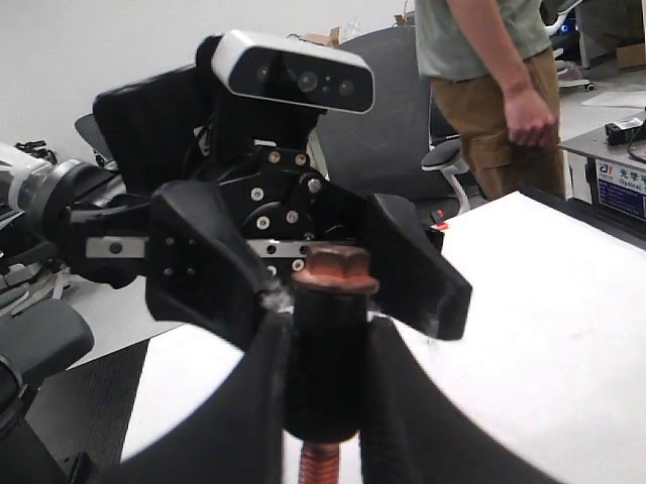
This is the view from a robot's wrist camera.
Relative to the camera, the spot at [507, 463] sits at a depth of 6.6 centimeters.
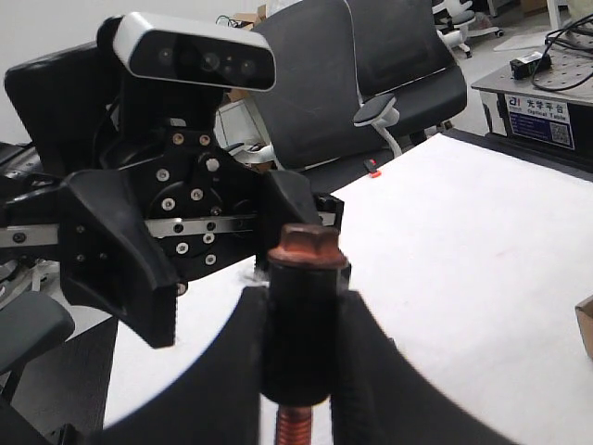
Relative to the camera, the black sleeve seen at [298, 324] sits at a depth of 9.9 centimeters.
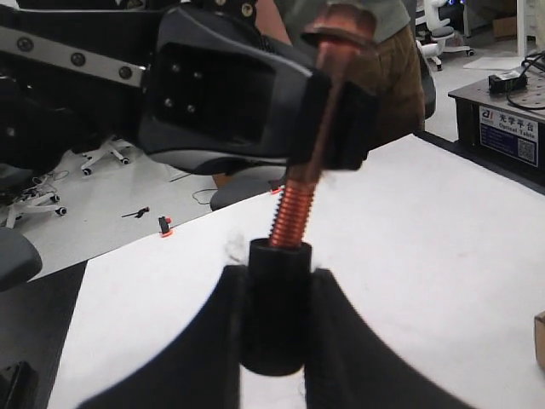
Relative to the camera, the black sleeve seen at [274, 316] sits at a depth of 11.0 centimeters.
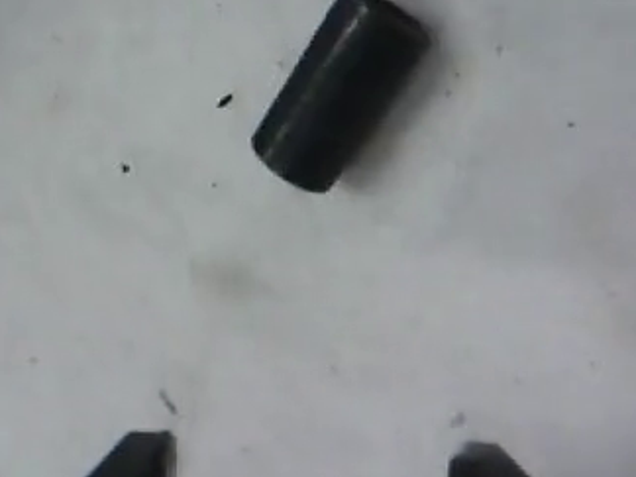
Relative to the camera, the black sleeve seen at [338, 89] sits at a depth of 18.3 centimeters.
